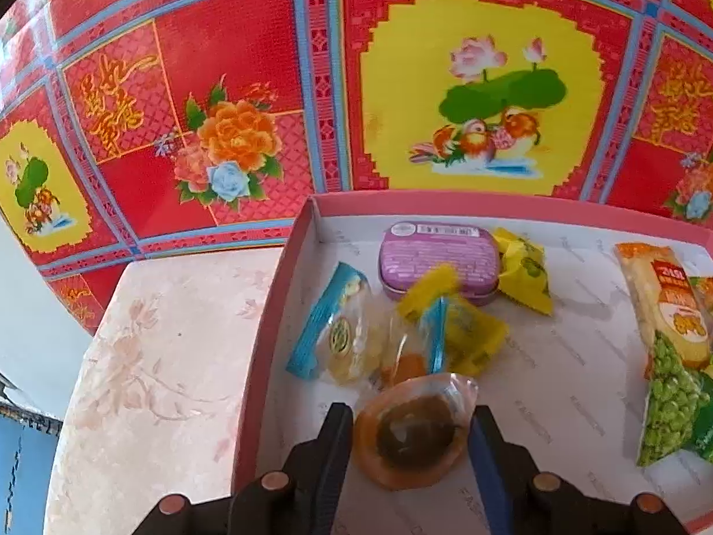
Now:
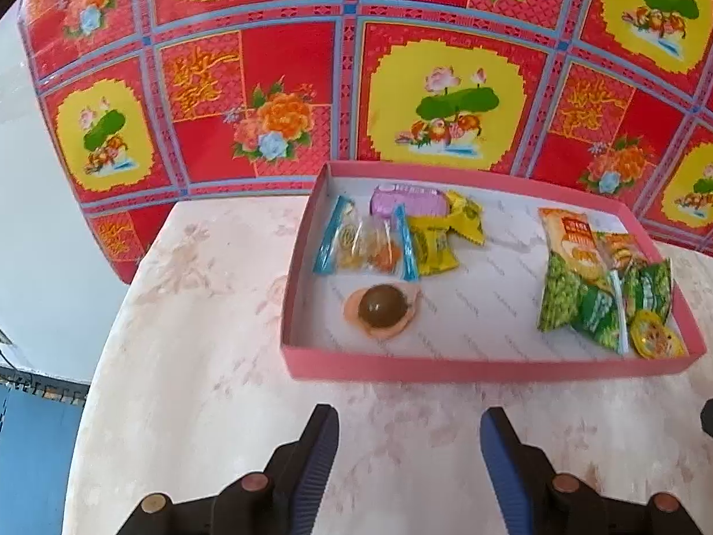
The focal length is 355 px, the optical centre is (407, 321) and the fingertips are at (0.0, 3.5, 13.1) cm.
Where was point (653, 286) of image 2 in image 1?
out of view
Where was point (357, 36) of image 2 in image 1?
out of view
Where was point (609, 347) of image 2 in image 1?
out of view
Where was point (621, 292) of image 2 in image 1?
out of view
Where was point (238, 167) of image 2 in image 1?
[190, 213]
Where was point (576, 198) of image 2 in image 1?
[662, 228]
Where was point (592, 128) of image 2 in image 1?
[687, 133]
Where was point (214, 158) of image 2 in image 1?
[158, 205]
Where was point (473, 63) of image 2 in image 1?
[524, 31]
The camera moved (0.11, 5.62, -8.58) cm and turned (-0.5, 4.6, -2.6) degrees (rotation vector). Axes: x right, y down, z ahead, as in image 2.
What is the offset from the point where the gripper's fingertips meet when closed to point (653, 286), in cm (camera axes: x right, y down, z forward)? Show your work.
Same point in image 1: out of view, so can't triangulate
Estimated depth ≈ 21.9 cm
Right of the camera ≈ 18.4 cm
Down from the camera ≈ -2.7 cm
Offset = (right, down, depth) − fingertips = (18.4, -2.7, 21.9) − (0.0, 3.5, 13.1) = (18.4, -6.2, 8.8) cm
Would closing now pinch that exact spot? no
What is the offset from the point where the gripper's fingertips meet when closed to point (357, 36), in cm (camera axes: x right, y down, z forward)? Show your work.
Same point in image 1: out of view, so can't triangulate
Estimated depth ≈ 17.4 cm
Right of the camera ≈ -3.3 cm
Down from the camera ≈ -18.5 cm
Offset = (right, down, depth) − fingertips = (-3.3, -18.5, 17.4) − (0.0, 3.5, 13.1) = (-3.3, -22.0, 4.3) cm
Would closing now pinch that exact spot? no
